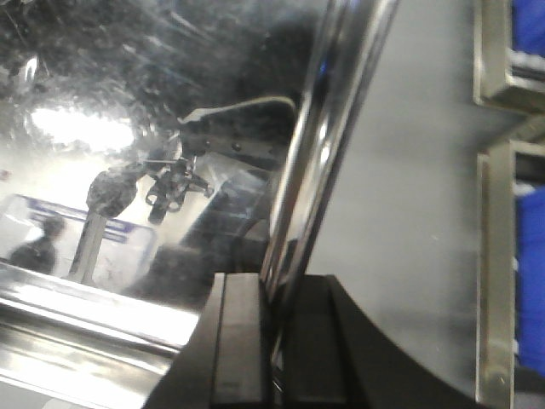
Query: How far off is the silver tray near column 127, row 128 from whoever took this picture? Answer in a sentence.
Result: Measured from the camera, the silver tray near column 127, row 128 is 8 inches away.
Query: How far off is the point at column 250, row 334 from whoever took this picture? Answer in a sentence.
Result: Measured from the camera, the point at column 250, row 334 is 4 inches away.
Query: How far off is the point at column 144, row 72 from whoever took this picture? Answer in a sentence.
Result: Measured from the camera, the point at column 144, row 72 is 8 inches away.
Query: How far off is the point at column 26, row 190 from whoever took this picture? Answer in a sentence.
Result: Measured from the camera, the point at column 26, row 190 is 8 inches away.
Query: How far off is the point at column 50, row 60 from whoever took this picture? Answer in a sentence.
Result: Measured from the camera, the point at column 50, row 60 is 8 inches away.
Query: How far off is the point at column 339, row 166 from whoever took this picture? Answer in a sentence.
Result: Measured from the camera, the point at column 339, row 166 is 4 inches away.
